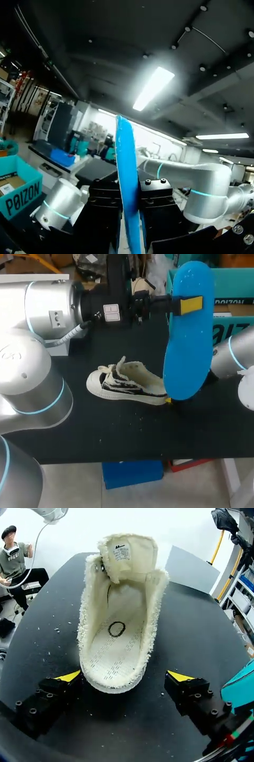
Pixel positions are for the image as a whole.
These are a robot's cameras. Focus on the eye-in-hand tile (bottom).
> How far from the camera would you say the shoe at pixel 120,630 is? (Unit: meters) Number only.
0.160
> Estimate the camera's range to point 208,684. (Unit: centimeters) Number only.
6.1
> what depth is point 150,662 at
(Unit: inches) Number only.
5.9
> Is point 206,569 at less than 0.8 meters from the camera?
Yep
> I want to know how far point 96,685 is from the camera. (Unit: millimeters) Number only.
88
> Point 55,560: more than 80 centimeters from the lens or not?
Yep
